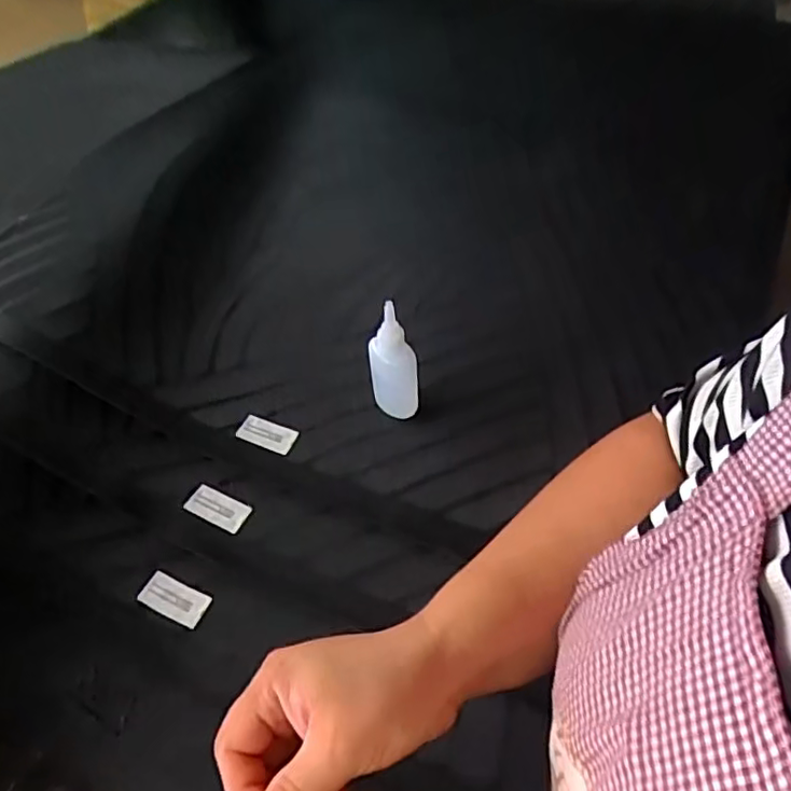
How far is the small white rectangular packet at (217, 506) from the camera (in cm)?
53.3
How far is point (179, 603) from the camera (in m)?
0.49
